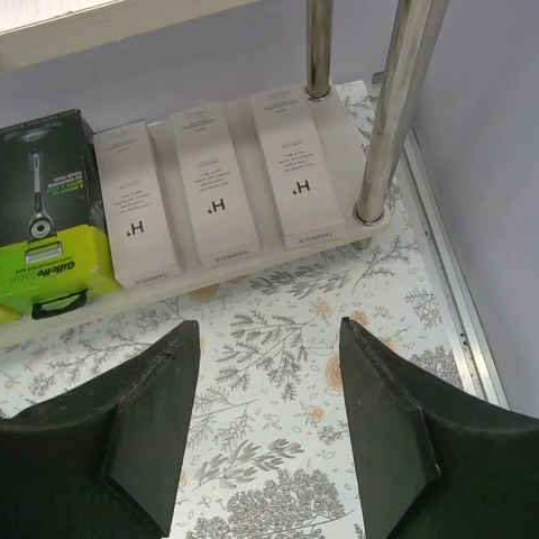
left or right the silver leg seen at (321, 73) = right
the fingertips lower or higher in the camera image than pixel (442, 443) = higher
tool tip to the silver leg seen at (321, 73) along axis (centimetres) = 36.9
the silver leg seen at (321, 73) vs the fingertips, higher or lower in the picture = higher
